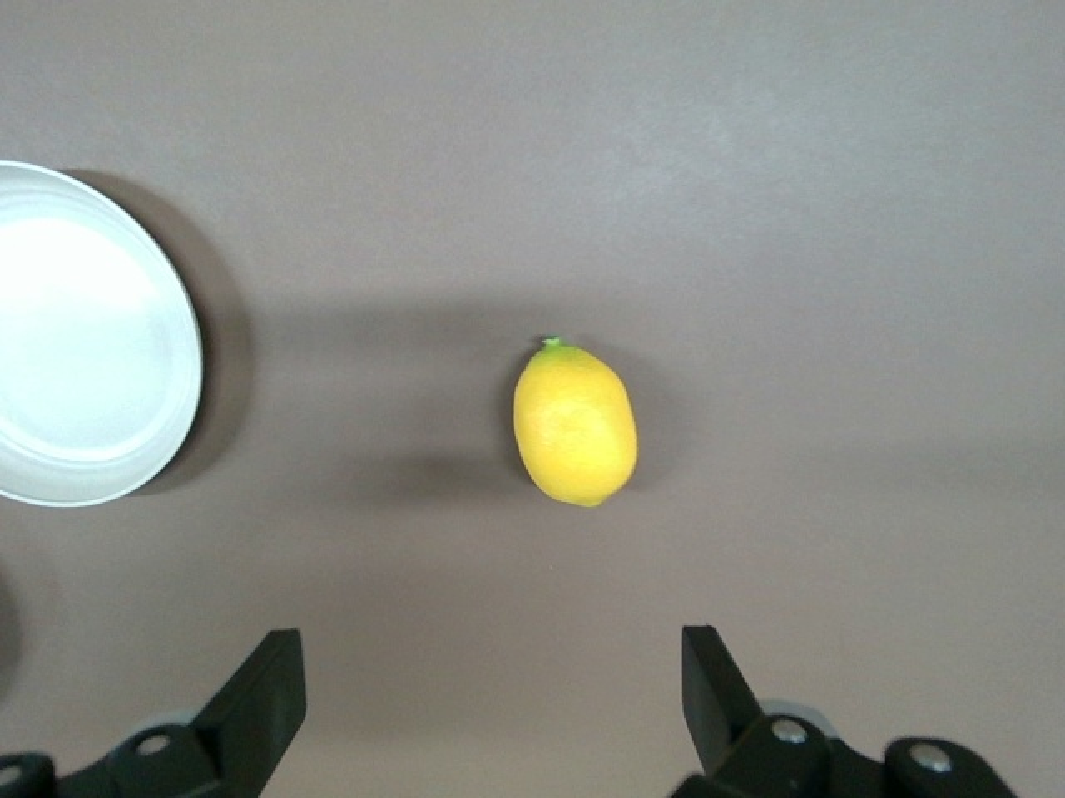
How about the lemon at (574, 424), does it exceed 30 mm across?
Yes.
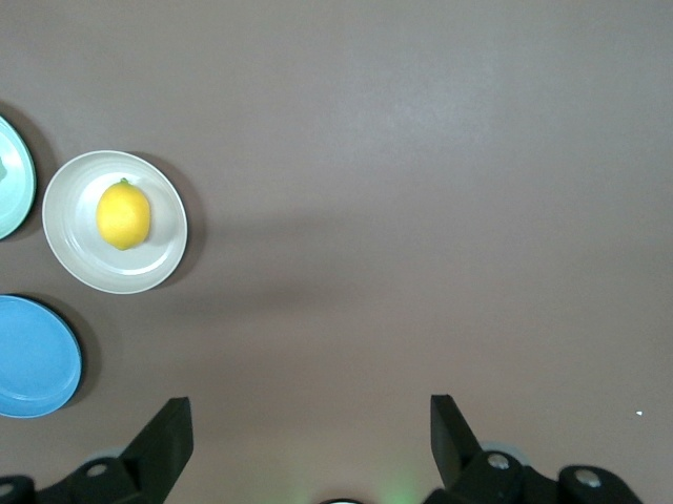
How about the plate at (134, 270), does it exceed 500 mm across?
No.
